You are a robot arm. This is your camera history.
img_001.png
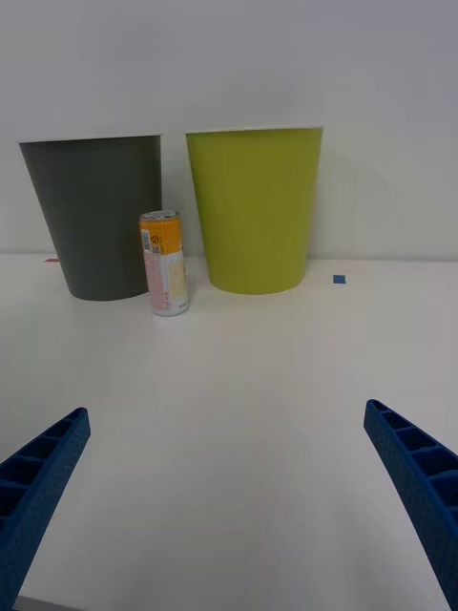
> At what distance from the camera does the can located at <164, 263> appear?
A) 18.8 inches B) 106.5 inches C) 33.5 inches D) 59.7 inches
A
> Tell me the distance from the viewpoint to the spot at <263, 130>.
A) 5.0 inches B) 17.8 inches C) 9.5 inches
B
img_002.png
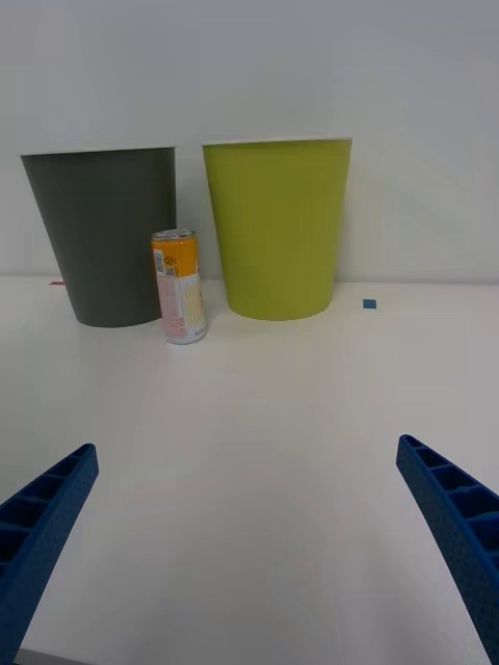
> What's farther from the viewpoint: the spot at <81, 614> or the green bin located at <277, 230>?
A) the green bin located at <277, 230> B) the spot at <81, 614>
A
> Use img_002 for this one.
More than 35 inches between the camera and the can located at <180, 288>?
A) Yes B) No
B
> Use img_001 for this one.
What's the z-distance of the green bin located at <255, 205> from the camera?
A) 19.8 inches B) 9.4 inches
A
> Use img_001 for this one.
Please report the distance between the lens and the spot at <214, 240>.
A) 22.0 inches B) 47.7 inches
A
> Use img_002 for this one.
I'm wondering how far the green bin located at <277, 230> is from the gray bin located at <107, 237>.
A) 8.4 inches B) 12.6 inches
A
